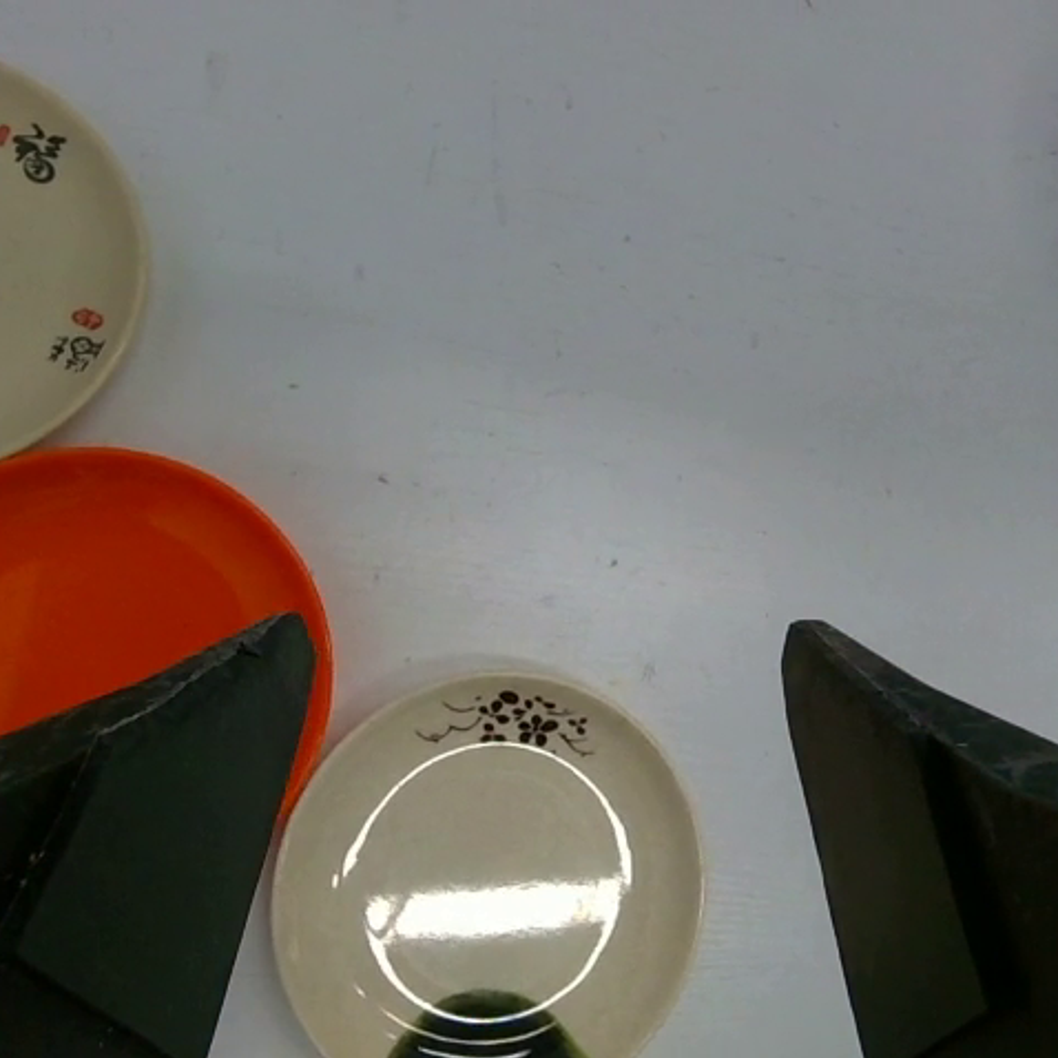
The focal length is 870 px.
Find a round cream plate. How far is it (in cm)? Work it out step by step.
Location: (490, 897)
Opposite edges: (277, 868), (700, 868)
Size in pixels = 700 - 277 = 423 px
Actual size ≈ 15.1 cm
Distance = focal length × actual size / size in pixels = 870 × 15.1 / 423 = 31.1 cm
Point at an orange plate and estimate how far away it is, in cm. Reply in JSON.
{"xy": [63, 574], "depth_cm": 28.6}
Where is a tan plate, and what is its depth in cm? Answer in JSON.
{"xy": [12, 244], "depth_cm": 29.7}
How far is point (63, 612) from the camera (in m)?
0.284
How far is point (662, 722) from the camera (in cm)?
33.9
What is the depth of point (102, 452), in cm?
28.3
